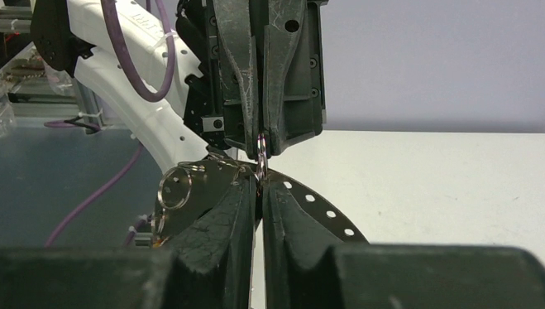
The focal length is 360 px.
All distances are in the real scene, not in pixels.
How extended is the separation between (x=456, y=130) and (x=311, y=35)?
2.367 ft

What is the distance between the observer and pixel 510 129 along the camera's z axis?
83.4cm

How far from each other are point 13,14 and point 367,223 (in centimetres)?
125.0

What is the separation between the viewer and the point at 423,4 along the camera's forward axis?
0.621 metres

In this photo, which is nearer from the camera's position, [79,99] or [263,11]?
[263,11]

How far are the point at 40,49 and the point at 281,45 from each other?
391 mm

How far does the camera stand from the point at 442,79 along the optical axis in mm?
730

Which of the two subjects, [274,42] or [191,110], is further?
[191,110]

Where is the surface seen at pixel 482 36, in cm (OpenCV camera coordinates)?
(39.5, -22.1, 66.9)

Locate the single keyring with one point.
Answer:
[262,159]

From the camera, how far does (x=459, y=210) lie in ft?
2.082

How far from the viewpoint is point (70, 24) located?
0.393 meters

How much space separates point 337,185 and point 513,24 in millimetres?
439

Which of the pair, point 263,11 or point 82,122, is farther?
point 82,122

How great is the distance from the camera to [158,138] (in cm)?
44.5

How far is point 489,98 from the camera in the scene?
30.29 inches

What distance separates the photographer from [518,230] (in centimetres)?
61.0

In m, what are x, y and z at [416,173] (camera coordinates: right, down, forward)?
(0.278, 0.036, 0.698)
